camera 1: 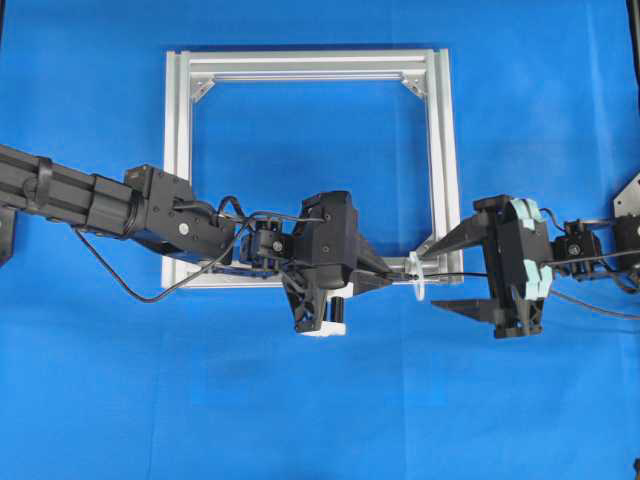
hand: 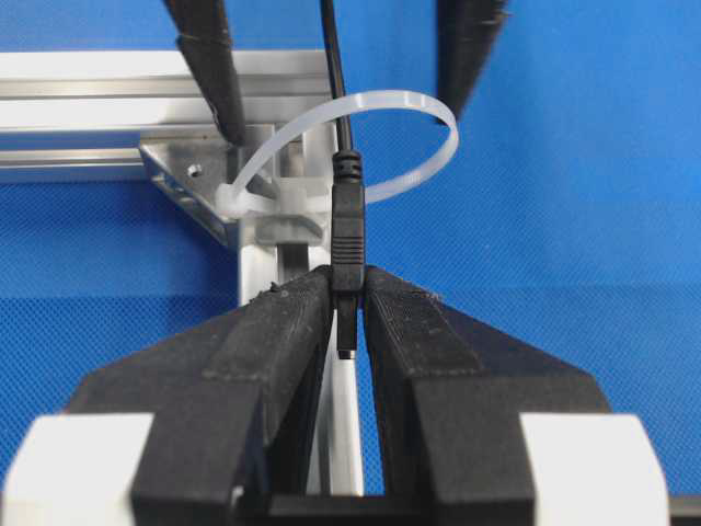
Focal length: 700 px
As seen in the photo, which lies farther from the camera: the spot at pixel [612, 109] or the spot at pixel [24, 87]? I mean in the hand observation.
the spot at pixel [612, 109]
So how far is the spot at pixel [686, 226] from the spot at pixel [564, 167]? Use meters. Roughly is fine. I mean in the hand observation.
approx. 0.04 m
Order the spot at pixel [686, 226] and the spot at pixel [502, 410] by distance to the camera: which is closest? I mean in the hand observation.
the spot at pixel [502, 410]
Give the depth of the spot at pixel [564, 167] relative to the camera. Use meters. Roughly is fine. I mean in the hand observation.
approx. 0.24 m
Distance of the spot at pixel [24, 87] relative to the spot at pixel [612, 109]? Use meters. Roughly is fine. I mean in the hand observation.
approx. 0.20 m
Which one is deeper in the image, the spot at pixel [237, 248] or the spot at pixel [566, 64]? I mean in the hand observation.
the spot at pixel [566, 64]
